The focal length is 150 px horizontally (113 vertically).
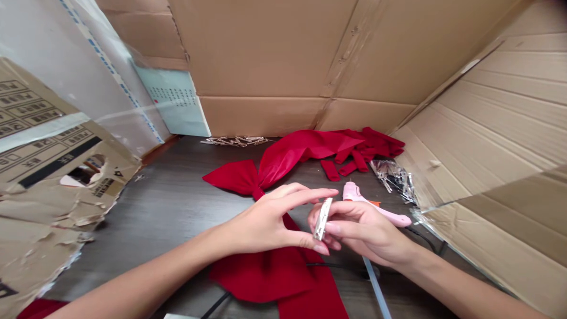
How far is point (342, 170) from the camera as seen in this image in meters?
0.42

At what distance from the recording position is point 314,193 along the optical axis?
0.18 meters

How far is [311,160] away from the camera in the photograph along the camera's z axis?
0.46 metres

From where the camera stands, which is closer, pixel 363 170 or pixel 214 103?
pixel 214 103

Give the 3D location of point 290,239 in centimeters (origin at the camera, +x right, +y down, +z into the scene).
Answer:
(0.6, 11.5, 16.5)

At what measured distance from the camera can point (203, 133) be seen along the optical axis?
0.47m

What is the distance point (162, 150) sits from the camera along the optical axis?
0.42 metres

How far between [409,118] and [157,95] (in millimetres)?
724

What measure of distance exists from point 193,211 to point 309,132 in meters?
0.37

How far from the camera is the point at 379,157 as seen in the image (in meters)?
0.54

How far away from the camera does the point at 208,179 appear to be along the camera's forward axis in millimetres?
324

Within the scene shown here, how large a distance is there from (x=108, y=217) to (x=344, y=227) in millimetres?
372

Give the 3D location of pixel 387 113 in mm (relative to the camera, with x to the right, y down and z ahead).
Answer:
(309, -186, 513)

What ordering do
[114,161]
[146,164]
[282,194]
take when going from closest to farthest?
[282,194] → [114,161] → [146,164]

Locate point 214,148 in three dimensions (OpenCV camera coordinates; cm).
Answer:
(-20.4, -4.4, 43.2)

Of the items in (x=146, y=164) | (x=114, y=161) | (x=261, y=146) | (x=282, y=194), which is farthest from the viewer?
(x=261, y=146)

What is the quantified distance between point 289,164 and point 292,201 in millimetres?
211

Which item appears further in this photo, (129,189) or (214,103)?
(214,103)

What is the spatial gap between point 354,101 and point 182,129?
1.747 ft

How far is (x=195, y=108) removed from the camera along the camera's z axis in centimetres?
40.1

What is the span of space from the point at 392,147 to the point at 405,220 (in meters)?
0.28

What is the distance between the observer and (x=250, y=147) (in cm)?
46.6
